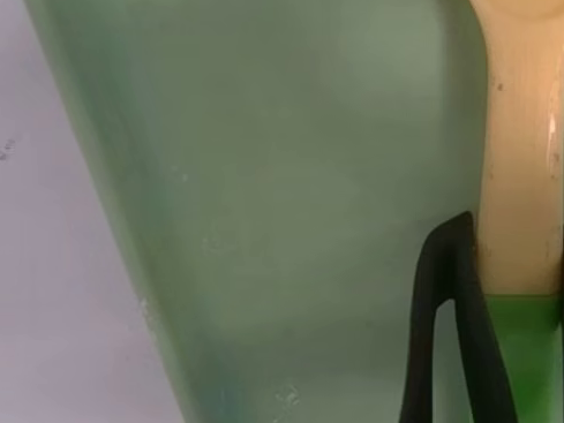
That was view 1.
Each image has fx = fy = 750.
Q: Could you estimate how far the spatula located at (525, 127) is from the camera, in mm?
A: 126
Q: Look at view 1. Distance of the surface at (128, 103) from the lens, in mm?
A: 130
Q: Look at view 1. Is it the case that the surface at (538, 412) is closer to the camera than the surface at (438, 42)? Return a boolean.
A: false
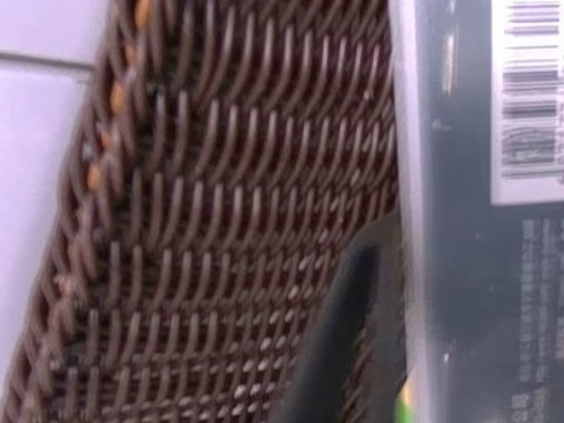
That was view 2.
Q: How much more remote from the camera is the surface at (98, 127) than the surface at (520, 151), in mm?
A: 62
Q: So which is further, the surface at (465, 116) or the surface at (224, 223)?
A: surface at (224, 223)
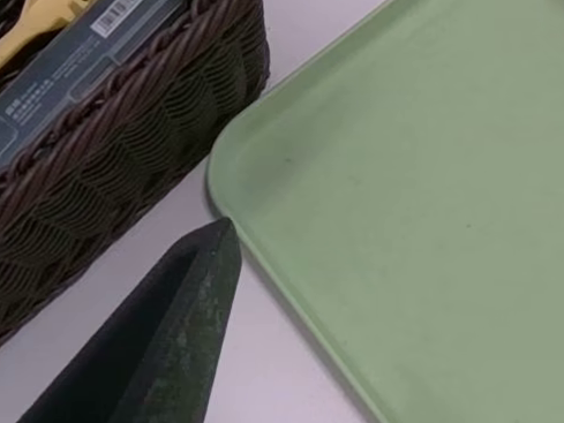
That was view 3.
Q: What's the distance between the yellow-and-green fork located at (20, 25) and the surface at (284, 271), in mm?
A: 197
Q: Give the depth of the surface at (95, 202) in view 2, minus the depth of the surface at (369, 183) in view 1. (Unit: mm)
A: 63
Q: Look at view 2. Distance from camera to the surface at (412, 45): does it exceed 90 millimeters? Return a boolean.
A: true
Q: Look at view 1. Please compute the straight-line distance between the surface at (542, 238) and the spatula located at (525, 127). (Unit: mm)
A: 21
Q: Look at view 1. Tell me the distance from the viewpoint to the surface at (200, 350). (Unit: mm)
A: 141
